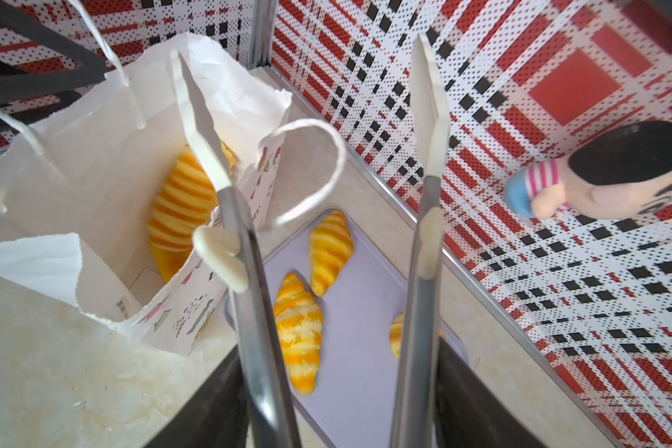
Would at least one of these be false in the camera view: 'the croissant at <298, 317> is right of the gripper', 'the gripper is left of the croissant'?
Yes
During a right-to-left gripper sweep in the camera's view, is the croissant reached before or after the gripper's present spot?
After
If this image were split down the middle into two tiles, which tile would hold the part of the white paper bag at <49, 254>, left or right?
Left
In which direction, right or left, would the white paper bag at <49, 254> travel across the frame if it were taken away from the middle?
Left
